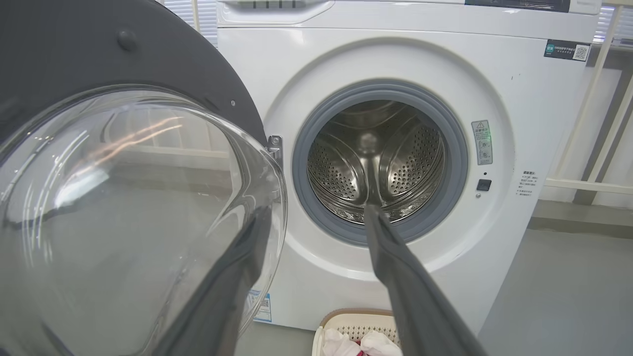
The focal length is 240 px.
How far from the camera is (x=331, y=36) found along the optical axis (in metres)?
0.40

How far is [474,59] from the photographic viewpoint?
38.1 centimetres

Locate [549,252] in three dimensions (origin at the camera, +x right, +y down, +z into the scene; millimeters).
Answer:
(1102, 290, 1110)

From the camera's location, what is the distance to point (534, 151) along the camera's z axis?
0.42 metres

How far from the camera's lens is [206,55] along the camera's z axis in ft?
0.94

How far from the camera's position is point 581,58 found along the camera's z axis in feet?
1.17

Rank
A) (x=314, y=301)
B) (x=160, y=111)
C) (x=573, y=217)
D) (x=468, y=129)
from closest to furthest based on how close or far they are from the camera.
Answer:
1. (x=160, y=111)
2. (x=468, y=129)
3. (x=314, y=301)
4. (x=573, y=217)

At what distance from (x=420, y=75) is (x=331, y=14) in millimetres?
183

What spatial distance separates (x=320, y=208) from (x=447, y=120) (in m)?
0.31

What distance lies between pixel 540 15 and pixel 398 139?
0.48 metres

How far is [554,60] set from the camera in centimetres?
36.4

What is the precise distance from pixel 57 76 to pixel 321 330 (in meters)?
0.58

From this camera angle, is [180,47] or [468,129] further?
[468,129]

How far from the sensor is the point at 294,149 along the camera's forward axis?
0.50 meters

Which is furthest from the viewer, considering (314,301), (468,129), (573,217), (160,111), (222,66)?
(573,217)

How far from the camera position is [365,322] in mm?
596

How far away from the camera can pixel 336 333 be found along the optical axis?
0.57 metres

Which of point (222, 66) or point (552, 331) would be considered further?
point (552, 331)

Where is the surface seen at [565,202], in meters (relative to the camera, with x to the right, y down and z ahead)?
(1.602, 0.073, 1.505)

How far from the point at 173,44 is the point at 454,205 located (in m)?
0.54

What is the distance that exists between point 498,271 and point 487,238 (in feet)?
0.30

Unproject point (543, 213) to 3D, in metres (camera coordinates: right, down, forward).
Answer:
(1.287, 0.127, 1.337)
